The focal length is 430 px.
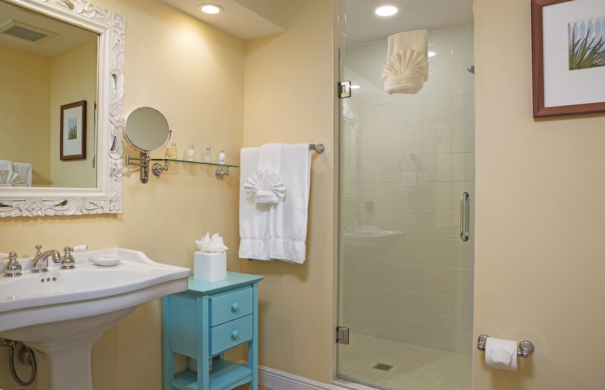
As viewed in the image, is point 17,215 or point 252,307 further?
point 252,307

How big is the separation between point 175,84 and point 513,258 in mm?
1783

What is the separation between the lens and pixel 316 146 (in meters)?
2.33

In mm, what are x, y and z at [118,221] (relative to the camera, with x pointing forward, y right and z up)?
(1931, -830, -121)

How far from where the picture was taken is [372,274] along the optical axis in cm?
228

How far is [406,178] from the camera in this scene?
2178 mm

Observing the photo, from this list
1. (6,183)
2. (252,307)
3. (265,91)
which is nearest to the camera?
(6,183)

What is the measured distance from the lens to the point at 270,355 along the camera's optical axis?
2.48 metres

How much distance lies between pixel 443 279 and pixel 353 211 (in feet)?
1.86

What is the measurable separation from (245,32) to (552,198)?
1844 mm

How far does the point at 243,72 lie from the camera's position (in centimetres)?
266

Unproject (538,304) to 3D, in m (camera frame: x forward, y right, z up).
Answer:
(1.71, 0.94, -0.44)

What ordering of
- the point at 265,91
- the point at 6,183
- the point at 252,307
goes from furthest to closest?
the point at 265,91, the point at 252,307, the point at 6,183

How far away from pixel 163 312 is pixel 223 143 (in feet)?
3.22

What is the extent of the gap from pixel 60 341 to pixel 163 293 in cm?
35

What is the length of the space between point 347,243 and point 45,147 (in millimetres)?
1483

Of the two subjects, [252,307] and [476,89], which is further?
[252,307]

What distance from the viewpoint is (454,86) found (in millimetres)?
2031

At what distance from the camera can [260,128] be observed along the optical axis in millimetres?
2580

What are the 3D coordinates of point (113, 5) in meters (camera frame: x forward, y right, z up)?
(1.90, -0.84, 0.84)

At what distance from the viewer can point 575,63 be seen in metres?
1.62

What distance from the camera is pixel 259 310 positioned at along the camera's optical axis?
2541 mm
